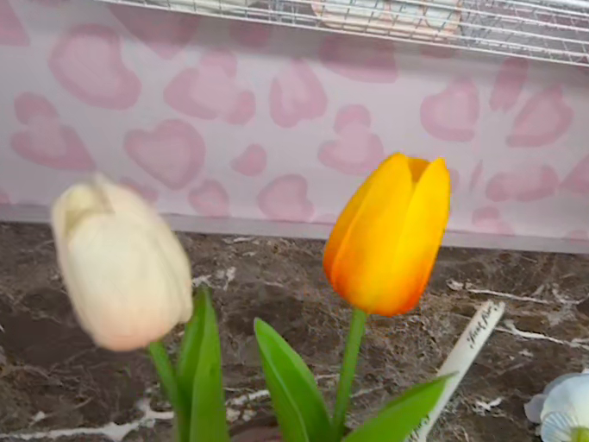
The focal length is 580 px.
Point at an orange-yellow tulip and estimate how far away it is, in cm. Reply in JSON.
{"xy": [391, 223], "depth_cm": 15.9}
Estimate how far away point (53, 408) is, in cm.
43.8
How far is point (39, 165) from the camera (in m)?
0.522
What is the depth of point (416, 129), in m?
0.535
